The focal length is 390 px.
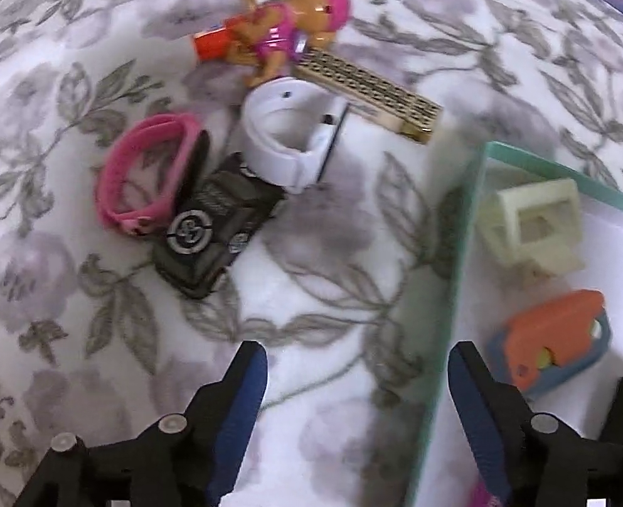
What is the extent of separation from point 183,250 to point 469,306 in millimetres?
132

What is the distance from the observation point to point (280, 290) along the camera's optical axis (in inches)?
6.86

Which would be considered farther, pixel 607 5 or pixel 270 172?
pixel 607 5

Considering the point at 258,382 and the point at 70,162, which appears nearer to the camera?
the point at 258,382

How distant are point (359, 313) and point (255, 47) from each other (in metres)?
0.146

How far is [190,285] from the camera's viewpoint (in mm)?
155

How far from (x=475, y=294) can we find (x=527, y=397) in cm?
5.6

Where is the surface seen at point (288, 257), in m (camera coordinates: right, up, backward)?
(-0.010, -0.002, -0.178)

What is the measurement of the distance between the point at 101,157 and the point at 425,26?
0.217 meters

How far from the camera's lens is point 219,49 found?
0.191 m

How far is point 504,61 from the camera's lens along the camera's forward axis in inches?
8.43

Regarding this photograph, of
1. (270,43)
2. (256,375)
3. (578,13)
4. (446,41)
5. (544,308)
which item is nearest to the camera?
(256,375)

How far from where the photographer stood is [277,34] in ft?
0.582

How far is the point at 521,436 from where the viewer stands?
0.226ft

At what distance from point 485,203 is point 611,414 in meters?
0.147

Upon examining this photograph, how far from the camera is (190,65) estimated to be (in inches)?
7.94

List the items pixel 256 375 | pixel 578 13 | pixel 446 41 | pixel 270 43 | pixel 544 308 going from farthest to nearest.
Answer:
pixel 578 13 → pixel 446 41 → pixel 270 43 → pixel 544 308 → pixel 256 375

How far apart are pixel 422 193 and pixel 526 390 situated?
0.358 ft

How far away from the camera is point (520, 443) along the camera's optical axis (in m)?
0.068

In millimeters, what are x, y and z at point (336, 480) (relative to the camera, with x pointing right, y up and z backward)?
(9, -104, -155)

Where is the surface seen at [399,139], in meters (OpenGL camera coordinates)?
(0.046, 0.061, -0.195)

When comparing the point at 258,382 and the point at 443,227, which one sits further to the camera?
the point at 443,227

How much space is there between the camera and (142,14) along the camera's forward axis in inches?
8.03
